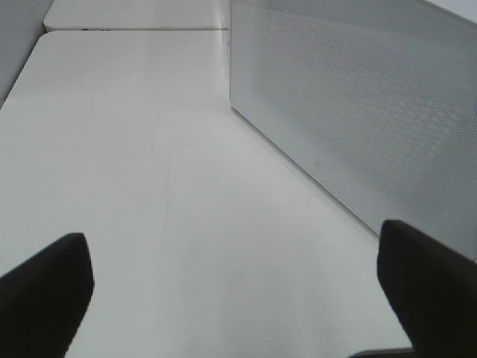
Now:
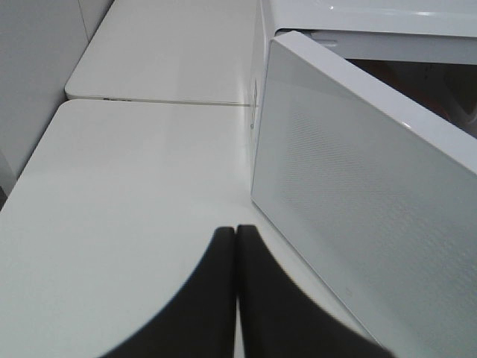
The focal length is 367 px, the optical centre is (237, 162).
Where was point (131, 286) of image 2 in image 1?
[120, 180]
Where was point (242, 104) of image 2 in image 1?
[220, 28]
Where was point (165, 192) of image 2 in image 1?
[147, 105]
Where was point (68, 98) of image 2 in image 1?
[47, 30]
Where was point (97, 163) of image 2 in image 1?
[80, 84]
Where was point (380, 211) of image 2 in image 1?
[339, 69]
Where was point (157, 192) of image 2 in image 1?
[140, 106]
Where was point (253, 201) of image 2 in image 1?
[231, 106]
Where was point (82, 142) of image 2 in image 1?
[64, 67]
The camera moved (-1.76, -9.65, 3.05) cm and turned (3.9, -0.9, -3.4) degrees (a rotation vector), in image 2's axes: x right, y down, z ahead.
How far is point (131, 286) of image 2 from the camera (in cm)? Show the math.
Match in image 1: (120, 180)
Lens distortion: small
Without the rotation = (120, 180) rotated by (-3.9, 0.9, 3.4) degrees = (124, 198)
Shift in y = 198 - 286 = -88 px
Pixels from centre = 198 - 162 = 36 px
Depth = (focal length * move down - pixels from centre * move ahead) / shift = (367 * (-9.65) - 36 * 3.05) / (-88) = (-3541.55 - 109.8) / (-88) = -3651.35 / (-88) = 41.5 cm
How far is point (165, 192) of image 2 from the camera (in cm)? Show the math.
Match in image 1: (147, 105)
Lens distortion: small
Without the rotation = (147, 105) rotated by (-3.9, 0.9, 3.4) degrees = (157, 126)
Shift in y = 126 - 192 = -66 px
Pixels from centre = 126 - 162 = -36 px
Depth = (focal length * move down - pixels from centre * move ahead) / shift = (367 * (-9.65) - (-36) * 3.05) / (-66) = (-3541.55 - (-109.8)) / (-66) = -3431.75 / (-66) = 52.0 cm
